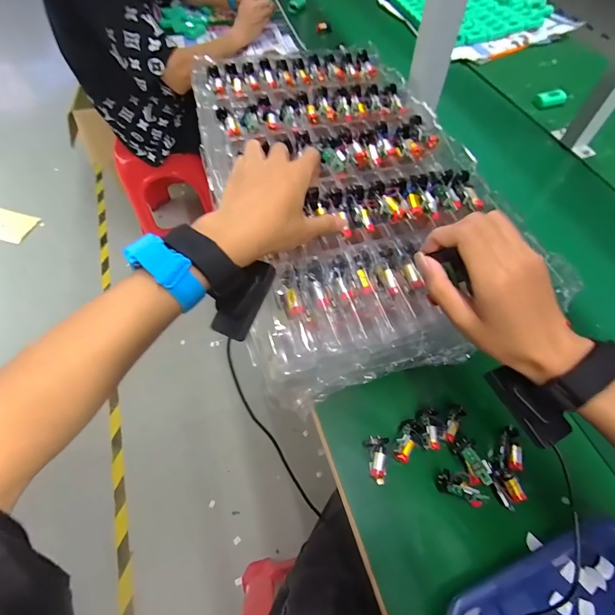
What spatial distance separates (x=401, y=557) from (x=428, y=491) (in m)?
0.080

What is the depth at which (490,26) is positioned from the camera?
3.398 feet

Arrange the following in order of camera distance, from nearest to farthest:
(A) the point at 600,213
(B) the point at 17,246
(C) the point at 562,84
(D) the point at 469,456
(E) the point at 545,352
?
(E) the point at 545,352, (D) the point at 469,456, (A) the point at 600,213, (C) the point at 562,84, (B) the point at 17,246

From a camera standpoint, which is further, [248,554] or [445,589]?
[248,554]

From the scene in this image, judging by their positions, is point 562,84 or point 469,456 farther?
point 562,84

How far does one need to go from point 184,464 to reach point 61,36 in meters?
1.228

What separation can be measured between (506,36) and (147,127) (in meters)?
1.115

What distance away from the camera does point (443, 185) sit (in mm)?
413

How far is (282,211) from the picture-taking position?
11.14 inches

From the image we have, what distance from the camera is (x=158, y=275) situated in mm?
231

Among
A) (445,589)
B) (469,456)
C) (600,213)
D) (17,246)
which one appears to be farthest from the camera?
(17,246)

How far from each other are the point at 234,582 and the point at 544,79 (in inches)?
64.04

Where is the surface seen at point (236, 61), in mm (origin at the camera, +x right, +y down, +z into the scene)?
(-111, -385, 542)

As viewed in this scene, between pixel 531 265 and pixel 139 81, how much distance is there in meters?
1.027

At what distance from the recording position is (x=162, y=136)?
42.48 inches

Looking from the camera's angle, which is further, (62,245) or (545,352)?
(62,245)

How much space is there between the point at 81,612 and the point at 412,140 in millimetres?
1985

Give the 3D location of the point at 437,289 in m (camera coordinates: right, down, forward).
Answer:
(0.104, -0.014, 0.278)

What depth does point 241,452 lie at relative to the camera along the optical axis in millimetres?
1126

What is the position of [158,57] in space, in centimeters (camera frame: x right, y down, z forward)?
(-36.4, -61.1, 84.4)

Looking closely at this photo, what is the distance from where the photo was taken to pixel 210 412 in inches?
44.90

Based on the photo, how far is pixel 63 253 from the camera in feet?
5.528

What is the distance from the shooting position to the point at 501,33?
3.363ft
